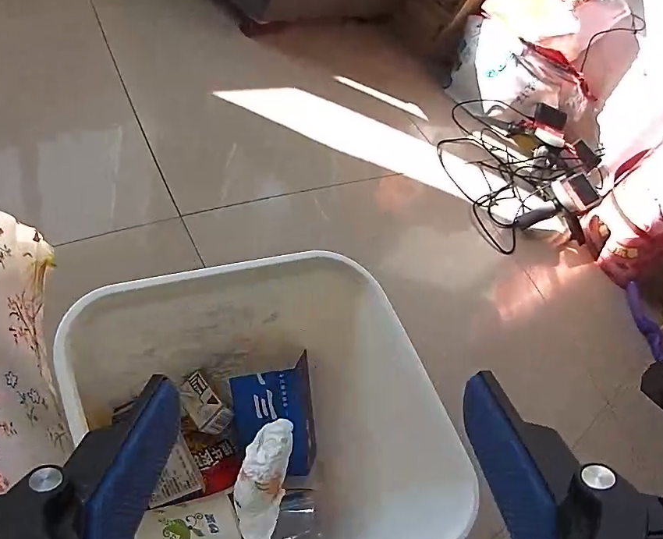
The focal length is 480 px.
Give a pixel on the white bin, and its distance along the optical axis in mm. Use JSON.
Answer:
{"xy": [413, 367], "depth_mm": 317}

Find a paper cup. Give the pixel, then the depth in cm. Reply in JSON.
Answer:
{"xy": [183, 532], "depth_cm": 30.7}

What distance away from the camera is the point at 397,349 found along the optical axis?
0.324m

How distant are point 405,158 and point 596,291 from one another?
1.754 feet

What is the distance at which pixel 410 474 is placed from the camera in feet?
1.065

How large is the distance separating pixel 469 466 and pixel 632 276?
97.7cm

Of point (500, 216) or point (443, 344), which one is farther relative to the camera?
point (500, 216)

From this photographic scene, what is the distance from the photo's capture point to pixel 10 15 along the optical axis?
69.7cm

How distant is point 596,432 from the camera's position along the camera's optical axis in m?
0.733

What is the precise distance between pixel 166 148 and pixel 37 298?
0.433m

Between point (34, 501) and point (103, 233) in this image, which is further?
point (103, 233)

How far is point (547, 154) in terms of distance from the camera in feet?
3.542

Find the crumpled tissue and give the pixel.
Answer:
(262, 473)

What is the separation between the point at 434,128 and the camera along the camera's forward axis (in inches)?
40.90

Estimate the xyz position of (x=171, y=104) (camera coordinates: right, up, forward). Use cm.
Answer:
(-26.7, 27.5, 73.8)

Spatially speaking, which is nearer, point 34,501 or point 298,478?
point 34,501

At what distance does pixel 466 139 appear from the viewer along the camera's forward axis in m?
1.077

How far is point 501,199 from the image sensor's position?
993 mm

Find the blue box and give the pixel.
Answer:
(273,416)

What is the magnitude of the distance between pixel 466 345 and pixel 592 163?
0.682 metres

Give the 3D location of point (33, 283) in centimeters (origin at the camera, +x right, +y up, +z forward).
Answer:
(-21.2, -1.1, 29.5)
